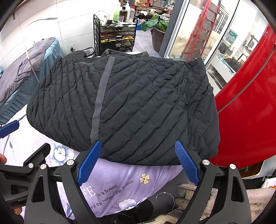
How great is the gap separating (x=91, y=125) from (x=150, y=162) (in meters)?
0.148

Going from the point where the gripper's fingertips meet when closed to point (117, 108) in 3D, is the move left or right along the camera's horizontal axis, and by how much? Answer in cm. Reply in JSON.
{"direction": "left", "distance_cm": 4.5}

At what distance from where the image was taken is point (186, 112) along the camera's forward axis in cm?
22.6

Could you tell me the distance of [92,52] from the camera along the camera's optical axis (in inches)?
43.22

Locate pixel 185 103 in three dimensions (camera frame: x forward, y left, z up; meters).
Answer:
(0.234, -0.114, 0.018)

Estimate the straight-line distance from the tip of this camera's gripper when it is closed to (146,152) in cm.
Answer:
8.7

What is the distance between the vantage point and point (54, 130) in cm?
19.3

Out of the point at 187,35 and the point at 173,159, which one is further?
the point at 187,35

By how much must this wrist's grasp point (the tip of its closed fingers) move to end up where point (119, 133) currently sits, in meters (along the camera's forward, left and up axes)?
(0.085, 0.039, -0.009)

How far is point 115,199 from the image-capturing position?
11.82 inches

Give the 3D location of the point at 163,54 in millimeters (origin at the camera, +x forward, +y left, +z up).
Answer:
(1701, -486, 1042)

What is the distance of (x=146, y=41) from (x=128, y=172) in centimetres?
243.2

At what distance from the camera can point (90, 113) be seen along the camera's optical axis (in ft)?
0.738

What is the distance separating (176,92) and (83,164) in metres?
0.240

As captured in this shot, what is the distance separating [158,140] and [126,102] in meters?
0.107

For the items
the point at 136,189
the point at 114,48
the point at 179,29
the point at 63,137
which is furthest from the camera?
the point at 179,29

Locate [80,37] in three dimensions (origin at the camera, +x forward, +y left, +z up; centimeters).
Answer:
(97.5, 73.6, 94.5)

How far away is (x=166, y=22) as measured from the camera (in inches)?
54.34

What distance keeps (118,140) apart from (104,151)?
4.1 centimetres

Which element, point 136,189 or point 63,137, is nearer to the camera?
point 63,137

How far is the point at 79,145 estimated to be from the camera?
198 millimetres

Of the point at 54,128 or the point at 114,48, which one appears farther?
the point at 114,48

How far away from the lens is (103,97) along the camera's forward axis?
0.793ft

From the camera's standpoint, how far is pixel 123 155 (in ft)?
0.668

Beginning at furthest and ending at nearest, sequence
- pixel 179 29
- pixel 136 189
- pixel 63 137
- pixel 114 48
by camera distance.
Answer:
pixel 179 29
pixel 114 48
pixel 136 189
pixel 63 137

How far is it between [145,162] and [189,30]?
6.858 feet

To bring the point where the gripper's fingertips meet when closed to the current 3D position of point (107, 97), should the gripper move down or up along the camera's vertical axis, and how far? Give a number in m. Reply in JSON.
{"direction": "up", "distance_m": 0.070}
